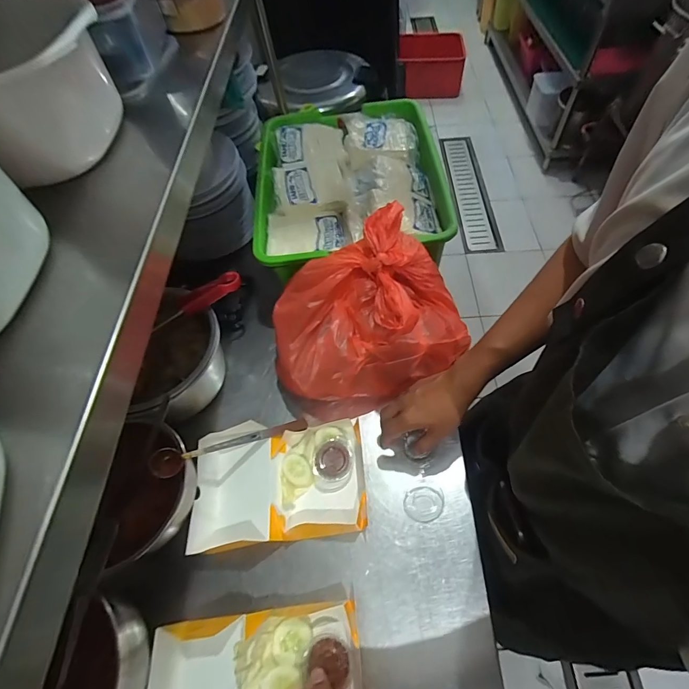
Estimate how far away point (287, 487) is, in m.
0.520
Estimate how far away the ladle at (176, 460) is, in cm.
54.5
